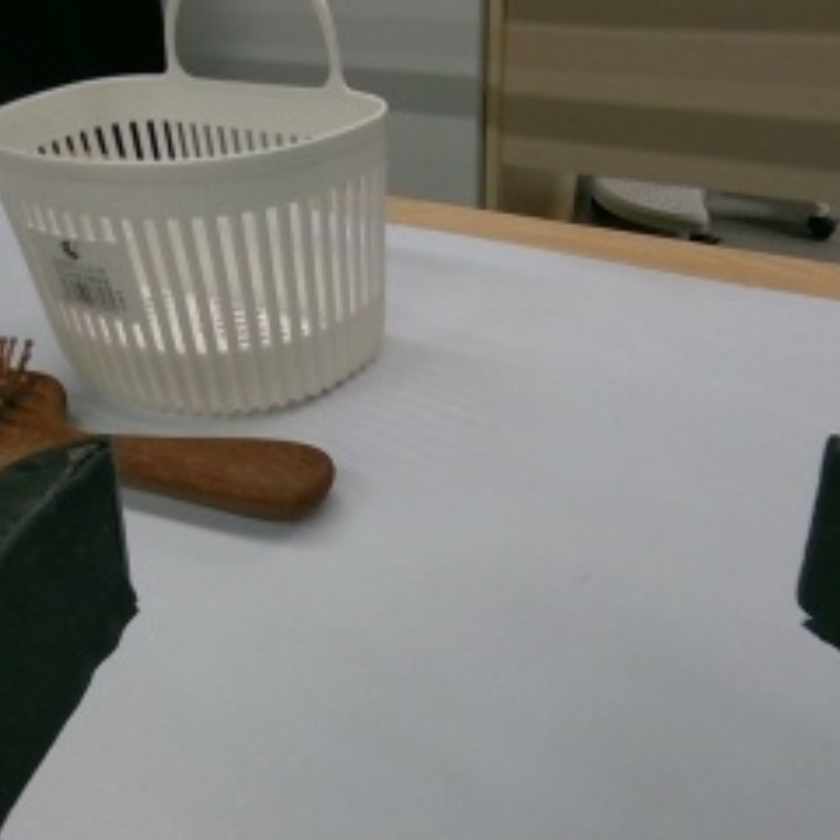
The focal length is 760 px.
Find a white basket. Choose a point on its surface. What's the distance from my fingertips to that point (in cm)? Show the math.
Where the fingertips would meet: pixel (454, 463), depth ≈ 11.2 cm
White basket: pixel (190, 187), depth ≈ 23.9 cm
Ahead = object depth - fingertip depth = 23.9 - 11.2 = 12.7 cm
Right of the fingertips ≈ -7.3 cm
Down from the fingertips ≈ -8.0 cm
Straight-line distance = √(ahead² + right² + down²) = √(12.7² + (-7.3)² + (-8.0)²) = 16.7 cm
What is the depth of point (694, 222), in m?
1.862
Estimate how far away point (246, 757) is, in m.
0.180
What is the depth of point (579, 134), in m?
1.412
